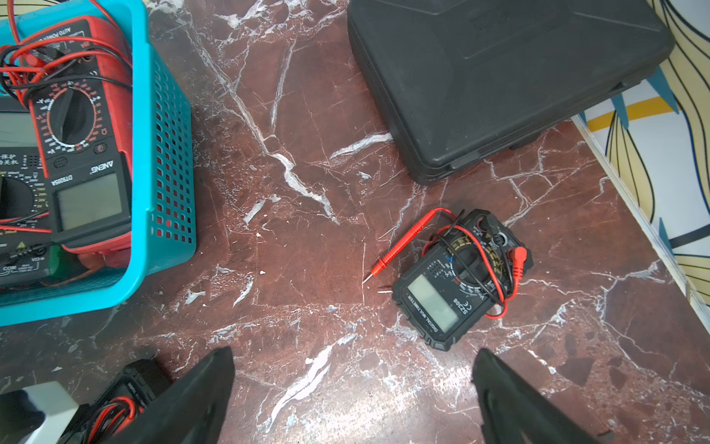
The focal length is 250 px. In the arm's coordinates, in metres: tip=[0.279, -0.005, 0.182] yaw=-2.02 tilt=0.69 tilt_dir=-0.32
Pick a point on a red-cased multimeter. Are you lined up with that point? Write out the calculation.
Red-cased multimeter: at (80, 110)
Where the gripper would land if lowered vertically: (368, 308)
Offset right in the image ≈ -0.244 m
Offset up in the image ≈ 0.161 m
Image right, in the arm's axes = (cos(yaw), sin(yaw)) = (cos(-2.02), sin(-2.02)) = (-0.434, -0.901)
Image up, in the arm's axes = (-sin(yaw), cos(yaw)) = (0.901, -0.434)
Move = offset right × image right + offset up × image up = -0.244 × (-0.434, -0.901) + 0.161 × (0.901, -0.434) = (0.251, 0.150) m
New position = tip + move = (0.279, -0.005) + (0.251, 0.150) = (0.530, 0.145) m
Length of the move = √(0.251² + 0.150²) = 0.292 m
Lined up (within 0.02 m)? 0.292 ≥ 0.02, so no
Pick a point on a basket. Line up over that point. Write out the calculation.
Basket: at (164, 242)
Where the gripper would land if lowered vertically: (368, 308)
Offset right in the image ≈ -0.179 m
Offset up in the image ≈ 0.057 m
Image right, in the arm's axes = (cos(yaw), sin(yaw)) = (cos(-2.02), sin(-2.02)) = (-0.434, -0.901)
Image up, in the arm's axes = (-sin(yaw), cos(yaw)) = (0.901, -0.434)
Move = offset right × image right + offset up × image up = -0.179 × (-0.434, -0.901) + 0.057 × (0.901, -0.434) = (0.129, 0.137) m
New position = tip + move = (0.279, -0.005) + (0.129, 0.137) = (0.408, 0.132) m
Length of the move = √(0.129² + 0.137²) = 0.188 m
Lined up before the move (within 0.02 m)? 0.188 ≥ 0.02, so no
